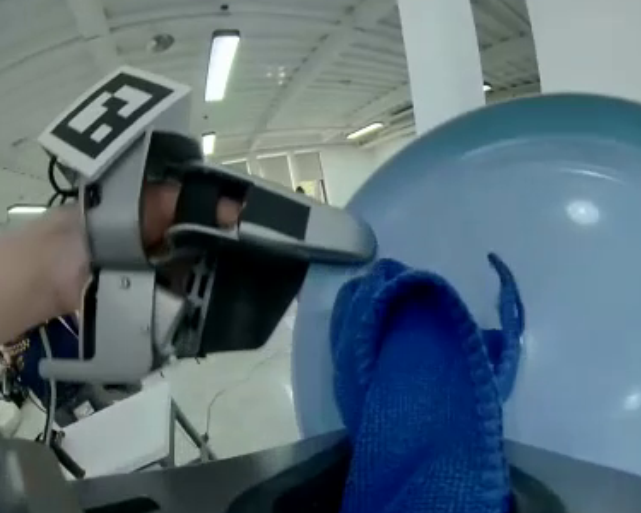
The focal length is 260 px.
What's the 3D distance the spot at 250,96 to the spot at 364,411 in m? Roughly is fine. 4.2
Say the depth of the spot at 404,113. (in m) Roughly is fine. 4.3
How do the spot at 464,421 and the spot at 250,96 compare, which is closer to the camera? spot at 464,421
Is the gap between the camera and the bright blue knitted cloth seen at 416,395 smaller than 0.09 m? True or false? true
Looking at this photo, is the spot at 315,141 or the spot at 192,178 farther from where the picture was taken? spot at 315,141
